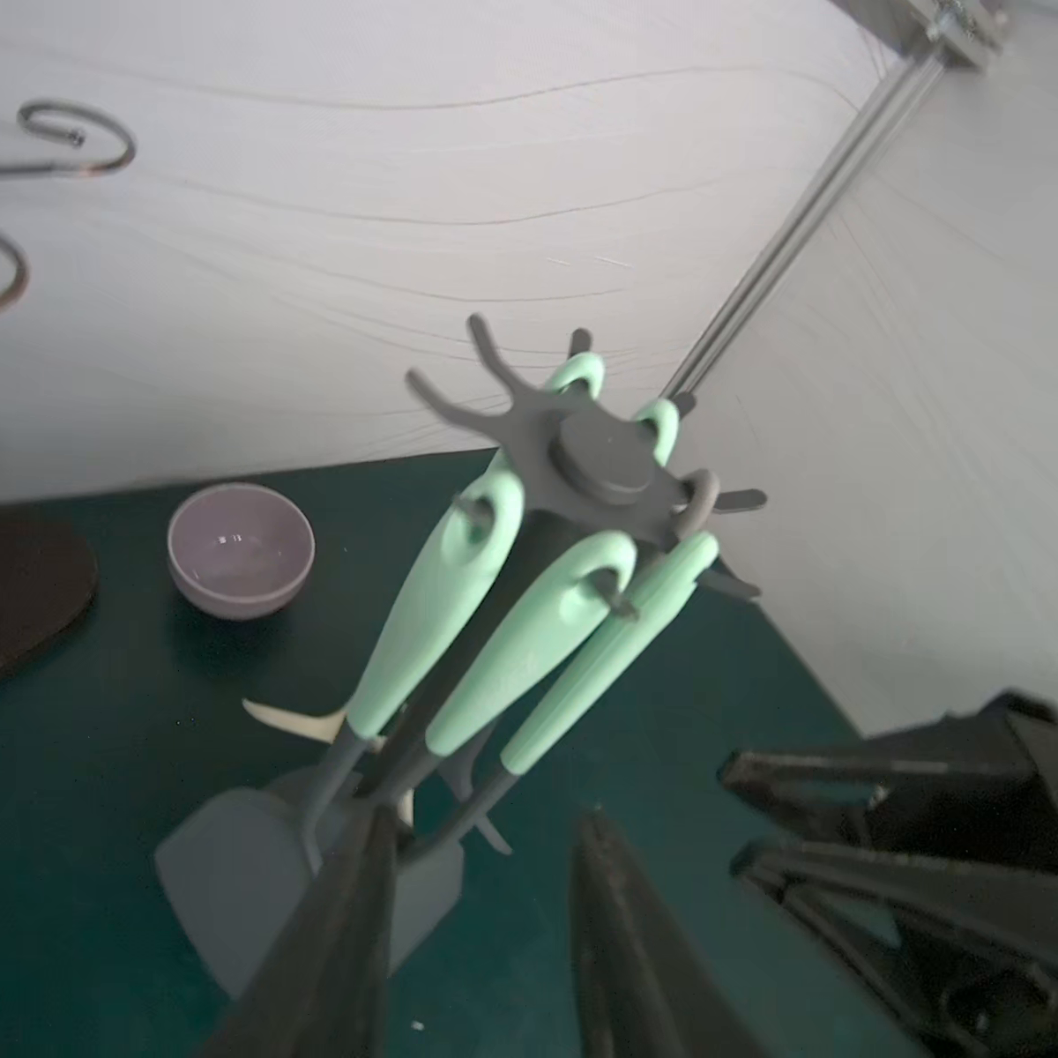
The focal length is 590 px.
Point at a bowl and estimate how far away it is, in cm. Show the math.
Location: (240, 538)
Edge pixels: (241, 483), (241, 619)
Apparent size = 619 - 483 = 136 px
Physical size: about 11.9 cm
Depth = focal length * physical size / apparent size = 590 * 11.9 / 136 = 51.6 cm
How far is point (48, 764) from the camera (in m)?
0.398
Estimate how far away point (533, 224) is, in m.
0.569
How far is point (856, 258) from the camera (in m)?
0.721
